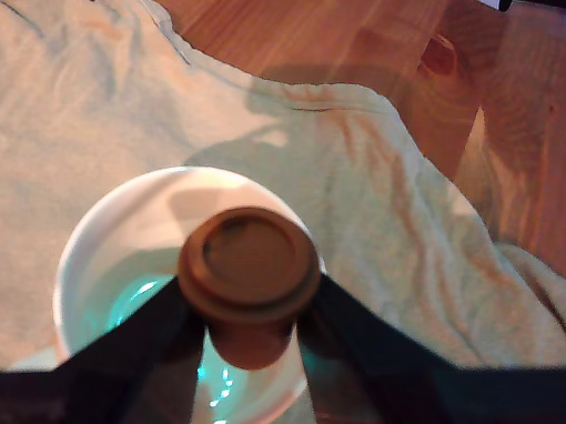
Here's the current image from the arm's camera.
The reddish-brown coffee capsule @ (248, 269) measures 2.6 cm across.
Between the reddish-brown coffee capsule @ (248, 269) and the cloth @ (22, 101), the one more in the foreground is the reddish-brown coffee capsule.
